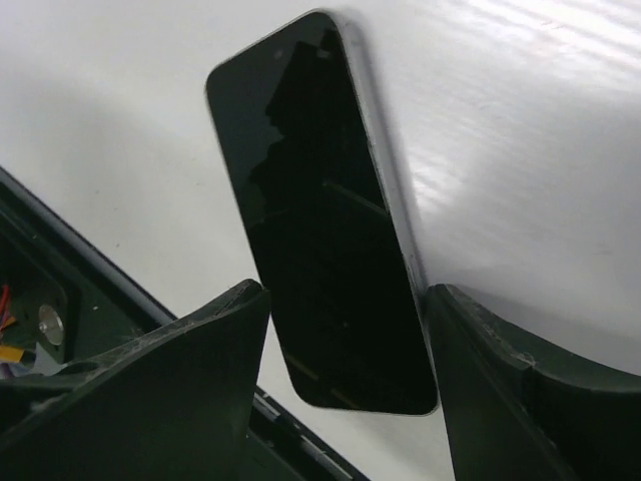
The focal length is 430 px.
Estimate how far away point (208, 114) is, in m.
0.190
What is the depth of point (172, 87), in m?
0.198
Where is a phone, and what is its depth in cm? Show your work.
Pixel: (325, 200)
Edges: (266, 37), (377, 412)
Size in the image = sqrt((377 - 266)^2 + (412 - 37)^2) = 391 px
Real size: about 14.8 cm
Distance from the camera = focal length * real size / size in the image = 430 * 14.8 / 391 = 16.3 cm
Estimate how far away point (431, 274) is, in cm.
15.2
